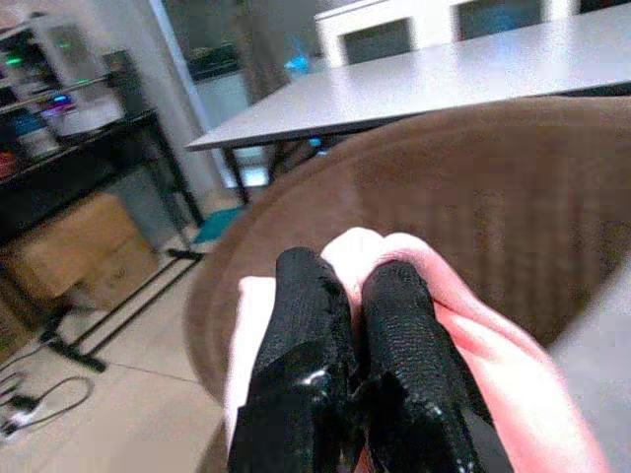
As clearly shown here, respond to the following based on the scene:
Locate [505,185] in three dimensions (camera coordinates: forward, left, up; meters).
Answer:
(0.524, -0.247, 0.062)

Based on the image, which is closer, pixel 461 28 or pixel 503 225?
pixel 503 225

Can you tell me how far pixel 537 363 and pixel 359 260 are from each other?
62mm

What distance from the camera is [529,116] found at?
52.5cm

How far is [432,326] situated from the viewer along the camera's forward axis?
65 mm

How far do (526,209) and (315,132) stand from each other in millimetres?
419

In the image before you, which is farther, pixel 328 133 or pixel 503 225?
pixel 328 133

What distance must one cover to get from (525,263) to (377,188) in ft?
0.74

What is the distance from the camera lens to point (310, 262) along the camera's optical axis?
0.08 m

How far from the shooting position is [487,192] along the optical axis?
21.11 inches

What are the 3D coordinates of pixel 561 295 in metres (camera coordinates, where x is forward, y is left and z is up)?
(0.494, -0.302, -0.076)

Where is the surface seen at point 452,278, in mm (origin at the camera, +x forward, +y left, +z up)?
(115, -39, -13)

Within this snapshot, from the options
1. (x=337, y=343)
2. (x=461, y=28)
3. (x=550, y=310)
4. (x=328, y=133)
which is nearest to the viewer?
(x=337, y=343)

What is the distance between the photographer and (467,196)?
1.803 ft

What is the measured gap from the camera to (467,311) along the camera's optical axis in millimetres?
110

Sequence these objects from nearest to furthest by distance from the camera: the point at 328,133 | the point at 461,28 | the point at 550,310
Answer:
the point at 550,310, the point at 328,133, the point at 461,28

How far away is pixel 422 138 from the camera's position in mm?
595

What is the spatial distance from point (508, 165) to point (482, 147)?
0.04 m

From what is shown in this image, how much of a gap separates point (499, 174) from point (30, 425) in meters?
1.53

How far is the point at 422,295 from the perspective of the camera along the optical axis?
2.86 inches

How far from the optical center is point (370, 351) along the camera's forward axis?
0.07 m

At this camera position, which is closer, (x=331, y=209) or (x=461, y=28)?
(x=331, y=209)

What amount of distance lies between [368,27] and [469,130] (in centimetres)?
83.9
